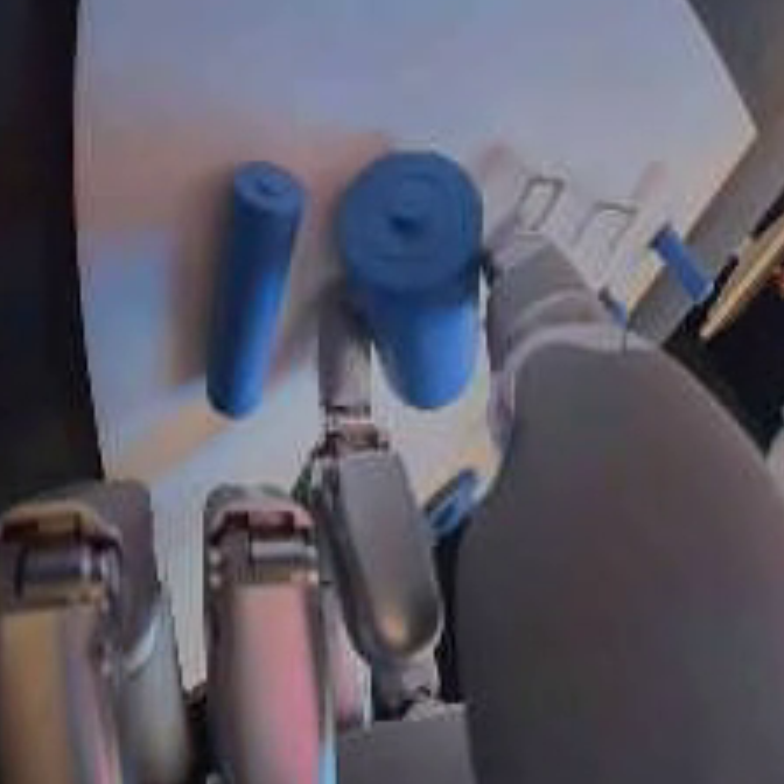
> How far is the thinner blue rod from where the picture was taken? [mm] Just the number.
83
